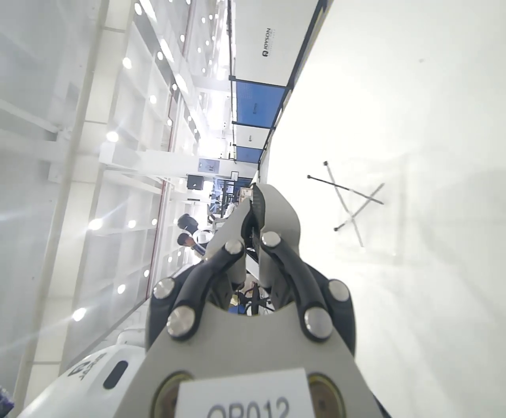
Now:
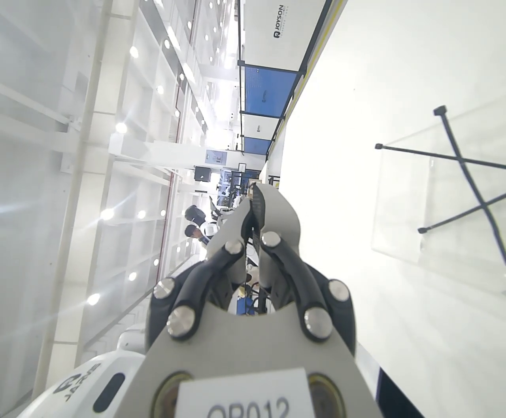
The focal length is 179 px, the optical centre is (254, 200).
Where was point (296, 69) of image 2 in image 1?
[284, 84]
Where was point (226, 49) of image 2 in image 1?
[218, 61]
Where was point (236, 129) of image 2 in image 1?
[228, 137]
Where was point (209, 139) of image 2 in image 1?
[202, 147]
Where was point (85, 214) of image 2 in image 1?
[73, 224]
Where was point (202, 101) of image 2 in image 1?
[195, 111]
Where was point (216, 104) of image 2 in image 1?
[208, 113]
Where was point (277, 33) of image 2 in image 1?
[266, 52]
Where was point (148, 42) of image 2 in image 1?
[142, 53]
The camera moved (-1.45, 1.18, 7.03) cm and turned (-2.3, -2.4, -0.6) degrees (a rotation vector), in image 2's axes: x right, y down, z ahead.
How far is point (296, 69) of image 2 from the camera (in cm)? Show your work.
In image 1: (284, 84)
Lens distortion: small
With the camera's turn undone = (284, 84) rotated by (2.3, 2.4, 0.6) degrees = (294, 73)
Shift in y = 73 - 69 = 4 px, too small to triangulate
Estimated depth: about 302.3 cm
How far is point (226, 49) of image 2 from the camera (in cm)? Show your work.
In image 1: (218, 61)
Lens distortion: small
With the camera's turn undone = (218, 61) rotated by (2.3, 2.4, 0.6) degrees = (226, 50)
Shift in y = 50 - 49 = 1 px, too small to triangulate
Estimated depth: about 542.1 cm
